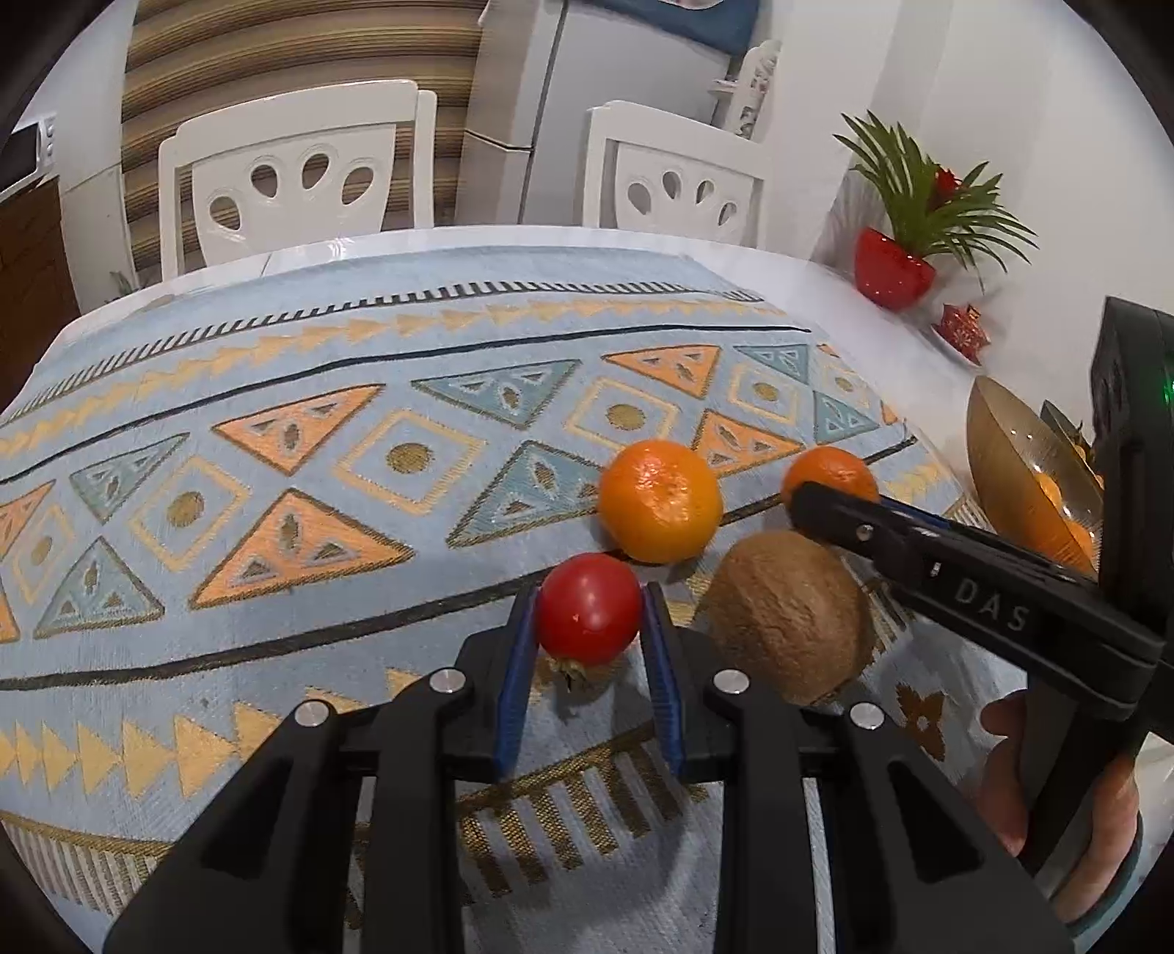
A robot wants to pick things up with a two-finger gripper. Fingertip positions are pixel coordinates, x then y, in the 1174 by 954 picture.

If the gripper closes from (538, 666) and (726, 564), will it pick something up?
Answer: No

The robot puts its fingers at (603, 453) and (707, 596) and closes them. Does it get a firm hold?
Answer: No

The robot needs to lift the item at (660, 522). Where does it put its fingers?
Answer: [[533, 522], [750, 520]]

